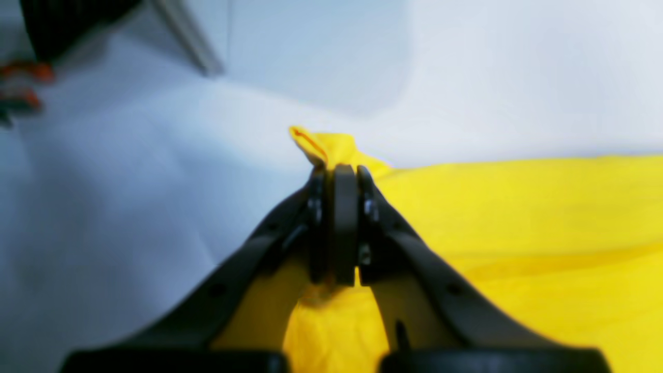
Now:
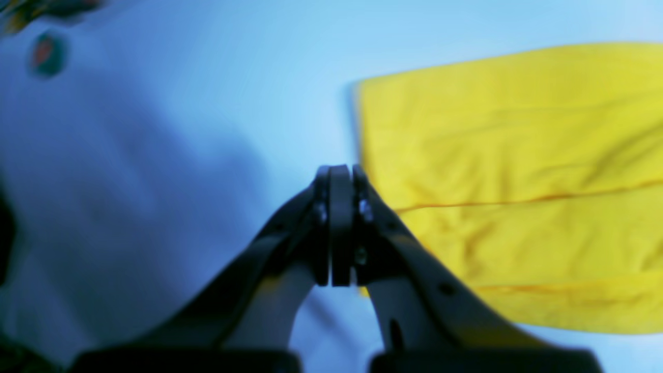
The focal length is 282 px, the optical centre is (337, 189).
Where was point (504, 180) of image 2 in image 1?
hidden
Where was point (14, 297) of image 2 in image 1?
out of view
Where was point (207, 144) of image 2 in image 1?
[147, 257]
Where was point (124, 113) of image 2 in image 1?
[45, 214]
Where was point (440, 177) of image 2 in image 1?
hidden
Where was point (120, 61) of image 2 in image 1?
[54, 156]
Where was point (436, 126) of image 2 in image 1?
hidden
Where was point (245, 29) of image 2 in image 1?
[208, 145]
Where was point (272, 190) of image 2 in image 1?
hidden
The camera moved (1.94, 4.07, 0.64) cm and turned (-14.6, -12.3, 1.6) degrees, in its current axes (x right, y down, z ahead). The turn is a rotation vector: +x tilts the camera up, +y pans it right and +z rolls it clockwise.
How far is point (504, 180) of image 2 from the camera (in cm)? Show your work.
Same point in image 1: hidden, so can't triangulate
Depth by eye ≈ 18.9 cm
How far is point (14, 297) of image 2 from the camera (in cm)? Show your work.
Same point in image 1: out of view, so can't triangulate
Depth by eye ≈ 36.8 cm
